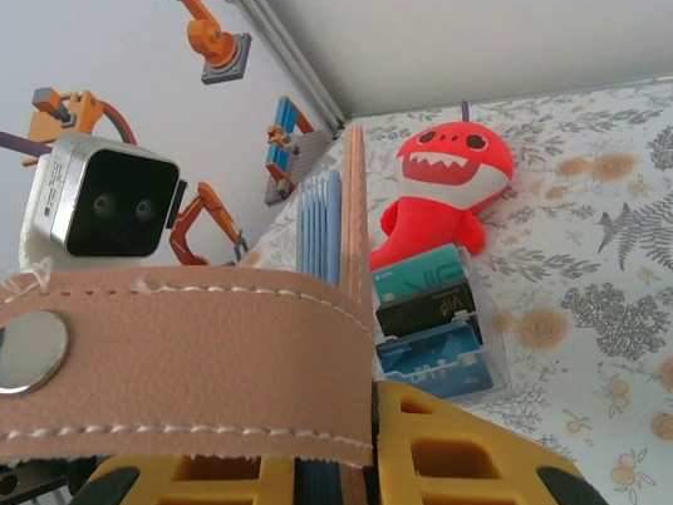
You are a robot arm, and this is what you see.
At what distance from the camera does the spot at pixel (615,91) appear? About 56.2 centimeters.
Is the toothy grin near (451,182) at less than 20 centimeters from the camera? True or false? False.
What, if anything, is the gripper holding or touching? The yellow gripper appears to be holding a tan leather item with white stitching.
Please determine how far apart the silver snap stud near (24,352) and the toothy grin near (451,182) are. About 48.6 centimeters.
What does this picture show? A robot gripper's view of a tan stitched leather item in front of a red shark-like plush toy and a clear holder of cards on a floral surface, with a camera device and orange robot arms off to the left.
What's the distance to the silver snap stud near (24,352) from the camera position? About 5.4 centimeters.
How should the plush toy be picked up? Gently, around its soft body.
